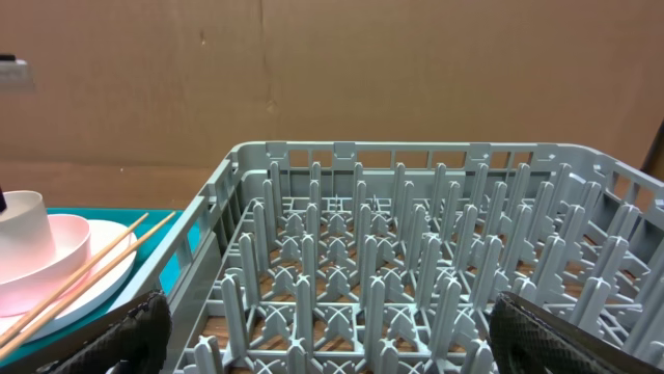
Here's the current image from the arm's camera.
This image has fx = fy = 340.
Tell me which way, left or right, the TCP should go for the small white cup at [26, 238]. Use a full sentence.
To grasp the small white cup at [26, 238], the jaws have to slide left.

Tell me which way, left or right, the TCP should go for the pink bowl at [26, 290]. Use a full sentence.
To grasp the pink bowl at [26, 290], the jaws have to slide left.

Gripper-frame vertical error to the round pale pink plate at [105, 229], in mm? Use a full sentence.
The gripper's vertical error to the round pale pink plate at [105, 229], expressed in its own frame, is 144 millimeters down.

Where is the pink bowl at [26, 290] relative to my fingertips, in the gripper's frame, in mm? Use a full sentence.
In the end effector's own frame, reaching the pink bowl at [26, 290] takes a move of 263 millimeters left, 132 millimeters down and 152 millimeters forward.

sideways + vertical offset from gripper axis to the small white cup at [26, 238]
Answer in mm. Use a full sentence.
Aligning the claw with the small white cup at [26, 238] in the end effector's frame takes 273 millimeters left and 97 millimeters down.

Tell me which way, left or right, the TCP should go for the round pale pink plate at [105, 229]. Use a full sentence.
To grasp the round pale pink plate at [105, 229], the jaws have to slide left.

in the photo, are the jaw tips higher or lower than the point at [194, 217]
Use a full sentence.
In the photo, the jaw tips appear lower than the point at [194, 217].

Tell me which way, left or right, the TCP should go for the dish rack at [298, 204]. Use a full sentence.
To grasp the dish rack at [298, 204], the jaws have to slide left.

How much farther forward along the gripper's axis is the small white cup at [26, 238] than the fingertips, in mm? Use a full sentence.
Ignoring sideways offset, the small white cup at [26, 238] is ahead of the fingertips along the tool axis by 179 millimeters.

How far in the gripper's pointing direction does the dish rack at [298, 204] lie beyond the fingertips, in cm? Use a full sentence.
The remaining forward travel before the fingers are even with the dish rack at [298, 204] is 35.8 centimeters.

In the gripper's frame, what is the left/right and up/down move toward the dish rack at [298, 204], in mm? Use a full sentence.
To line the gripper up with the dish rack at [298, 204] in its own frame, it should move 47 millimeters left and 154 millimeters down.

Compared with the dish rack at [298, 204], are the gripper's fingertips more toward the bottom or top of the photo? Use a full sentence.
The gripper's fingertips are nearer the bottom of the photo than the dish rack at [298, 204].

